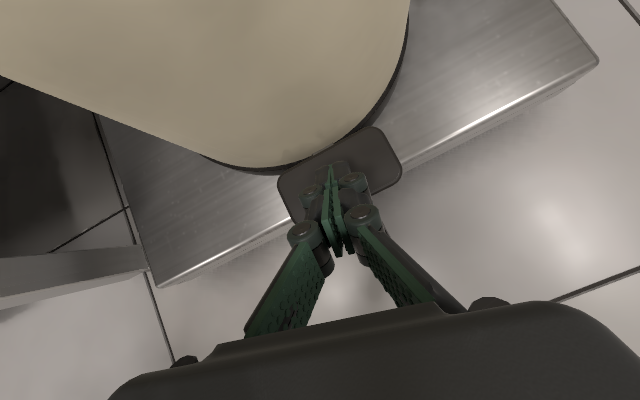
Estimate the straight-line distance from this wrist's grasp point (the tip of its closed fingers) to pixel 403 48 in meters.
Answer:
0.131

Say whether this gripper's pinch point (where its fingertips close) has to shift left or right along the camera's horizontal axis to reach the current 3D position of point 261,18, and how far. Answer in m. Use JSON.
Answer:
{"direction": "left", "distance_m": 0.029}

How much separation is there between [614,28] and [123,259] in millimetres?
600

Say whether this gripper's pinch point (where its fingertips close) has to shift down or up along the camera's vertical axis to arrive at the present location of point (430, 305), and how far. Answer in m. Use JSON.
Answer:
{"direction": "down", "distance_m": 0.029}

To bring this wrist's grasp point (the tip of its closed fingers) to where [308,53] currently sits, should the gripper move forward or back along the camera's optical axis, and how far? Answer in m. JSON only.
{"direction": "back", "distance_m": 0.068}

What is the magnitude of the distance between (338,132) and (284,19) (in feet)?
0.366

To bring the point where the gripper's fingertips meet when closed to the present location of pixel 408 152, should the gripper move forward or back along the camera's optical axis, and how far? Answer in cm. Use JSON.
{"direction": "forward", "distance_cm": 4.8}

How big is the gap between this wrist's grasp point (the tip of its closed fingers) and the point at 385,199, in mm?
143

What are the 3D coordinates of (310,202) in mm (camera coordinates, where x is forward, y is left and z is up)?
(144, 6, -1)

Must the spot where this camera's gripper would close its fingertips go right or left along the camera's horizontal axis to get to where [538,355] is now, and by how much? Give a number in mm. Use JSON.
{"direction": "right", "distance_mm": 18}

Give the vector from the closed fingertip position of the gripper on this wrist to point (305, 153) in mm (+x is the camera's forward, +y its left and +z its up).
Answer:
(29, 23, 30)

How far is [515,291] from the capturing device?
26.0cm

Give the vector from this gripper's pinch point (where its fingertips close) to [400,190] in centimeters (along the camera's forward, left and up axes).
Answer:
(12.3, -8.4, 0.4)

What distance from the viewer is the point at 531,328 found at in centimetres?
3.6

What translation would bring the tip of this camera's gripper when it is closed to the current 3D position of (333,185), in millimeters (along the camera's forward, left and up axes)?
(-18, 3, 1)

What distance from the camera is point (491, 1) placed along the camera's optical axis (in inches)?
8.42

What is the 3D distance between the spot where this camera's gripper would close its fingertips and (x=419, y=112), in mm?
114

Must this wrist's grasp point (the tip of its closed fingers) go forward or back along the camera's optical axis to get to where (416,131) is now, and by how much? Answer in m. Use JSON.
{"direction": "forward", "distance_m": 0.048}

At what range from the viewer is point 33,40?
0.065m
